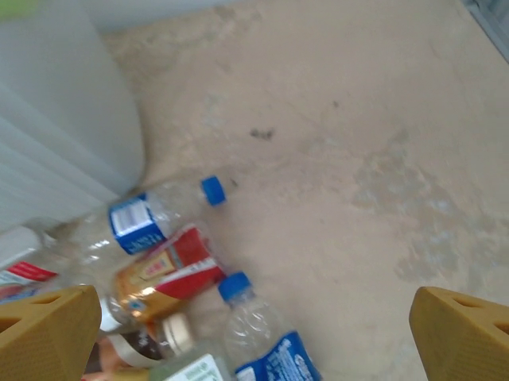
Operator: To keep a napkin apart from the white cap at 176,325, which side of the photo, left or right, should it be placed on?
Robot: Right
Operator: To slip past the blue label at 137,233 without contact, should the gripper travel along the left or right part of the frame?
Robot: Right
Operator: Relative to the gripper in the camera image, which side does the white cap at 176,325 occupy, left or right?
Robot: Left
